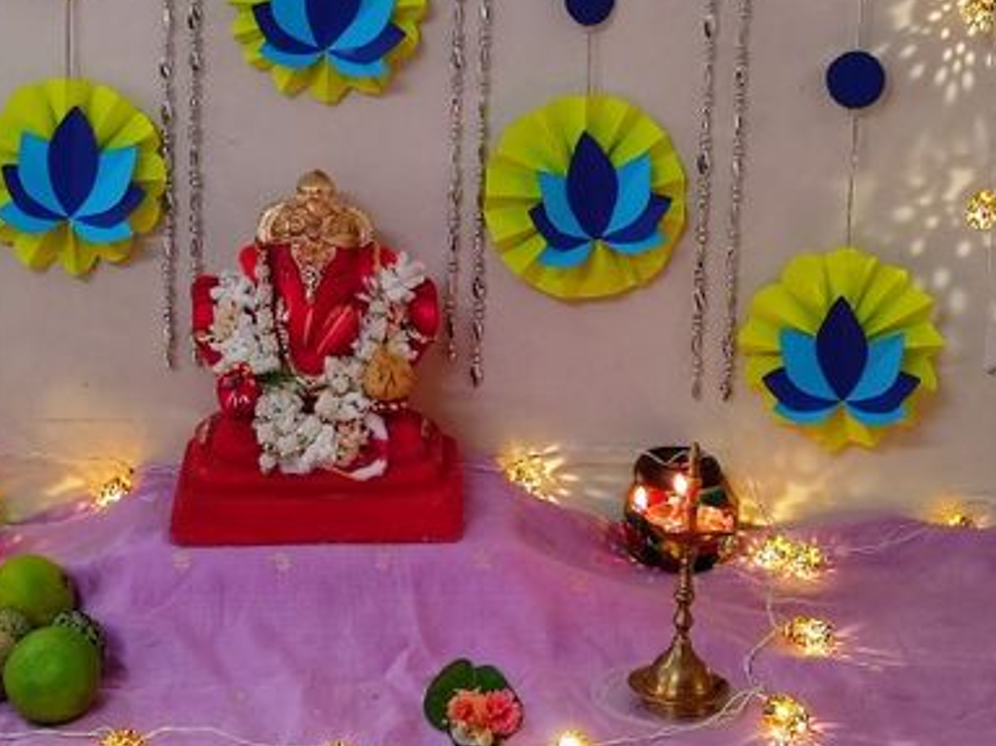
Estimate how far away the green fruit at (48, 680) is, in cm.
176.3
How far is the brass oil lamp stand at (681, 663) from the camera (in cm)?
177.8
